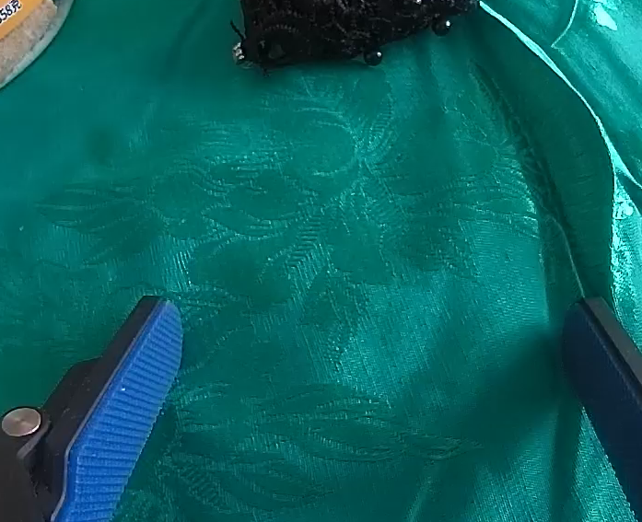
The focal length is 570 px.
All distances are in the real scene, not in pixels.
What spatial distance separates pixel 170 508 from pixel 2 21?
0.518ft

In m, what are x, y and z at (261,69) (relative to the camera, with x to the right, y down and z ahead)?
(-0.019, -0.058, 0.166)

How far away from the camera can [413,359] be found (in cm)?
12.2

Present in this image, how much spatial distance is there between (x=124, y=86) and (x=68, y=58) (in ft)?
0.103

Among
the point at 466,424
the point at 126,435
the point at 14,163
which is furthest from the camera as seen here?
the point at 14,163

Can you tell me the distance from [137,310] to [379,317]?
52mm

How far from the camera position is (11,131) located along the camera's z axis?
0.164 metres

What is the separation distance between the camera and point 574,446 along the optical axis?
0.108 m

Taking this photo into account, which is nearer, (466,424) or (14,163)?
(466,424)

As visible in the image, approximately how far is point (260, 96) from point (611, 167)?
0.100 meters

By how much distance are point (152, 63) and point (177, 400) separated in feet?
0.361

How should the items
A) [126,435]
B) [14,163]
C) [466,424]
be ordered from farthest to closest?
1. [14,163]
2. [466,424]
3. [126,435]

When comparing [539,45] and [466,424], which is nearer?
[466,424]

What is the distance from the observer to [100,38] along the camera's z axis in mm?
182

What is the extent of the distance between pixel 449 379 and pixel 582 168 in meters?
0.064

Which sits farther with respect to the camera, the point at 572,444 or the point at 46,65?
the point at 46,65

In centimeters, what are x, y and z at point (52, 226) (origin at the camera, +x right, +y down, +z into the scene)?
(-7.5, -0.7, 14.6)

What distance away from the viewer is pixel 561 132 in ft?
0.458

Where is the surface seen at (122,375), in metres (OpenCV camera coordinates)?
(-0.034, 0.021, 0.093)

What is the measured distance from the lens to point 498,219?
0.135m

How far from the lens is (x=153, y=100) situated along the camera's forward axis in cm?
16.5

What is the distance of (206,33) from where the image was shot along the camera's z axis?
177mm

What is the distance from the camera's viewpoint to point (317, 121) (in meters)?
0.155
